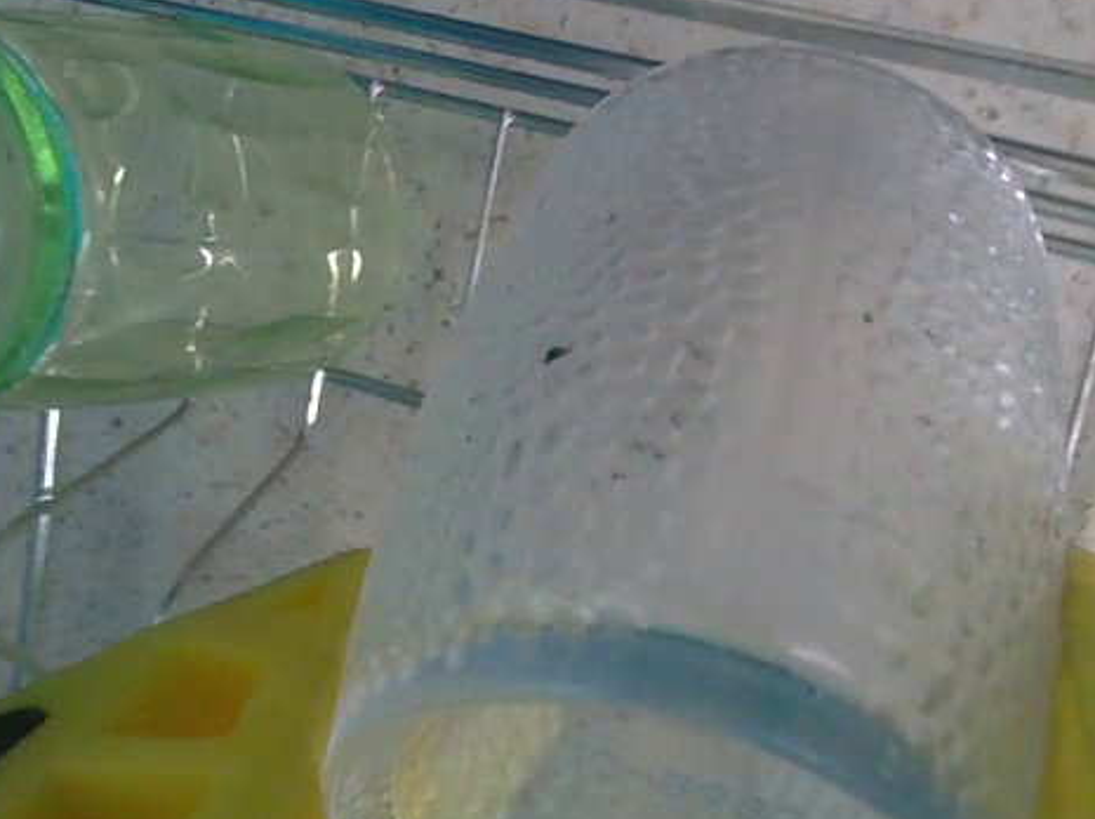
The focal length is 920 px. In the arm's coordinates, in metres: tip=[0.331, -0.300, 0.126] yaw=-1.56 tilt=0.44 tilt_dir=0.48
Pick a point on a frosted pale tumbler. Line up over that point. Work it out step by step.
Frosted pale tumbler: at (714, 584)
Spot straight below the gripper: (806, 396)
Gap right in the image: about 0.009 m (measured in the arm's xy plane; from this camera angle, the point appears left of the landing spot)
Gap up in the image: about 0.019 m (measured in the arm's xy plane; from this camera angle, the point appears below the landing spot)
Image right, in the arm's axes = (cos(yaw), sin(yaw)) = (cos(-1.56), sin(-1.56)) = (0.011, -1.000)
Image up, in the arm's axes = (-sin(yaw), cos(yaw)) = (1.000, 0.011)
Move = gap right * image right + gap up * image up = 0.009 * (0.011, -1.000) + 0.019 * (1.000, 0.011) = (0.019, -0.009) m
Goal = tip + move = (0.331, -0.300) + (0.019, -0.009) = (0.350, -0.309) m
Distance to move = sqrt(0.019^2 + (-0.009)^2) = 0.021 m
Lined up before moving (within 0.02 m)? 0.021 >= 0.02, so no
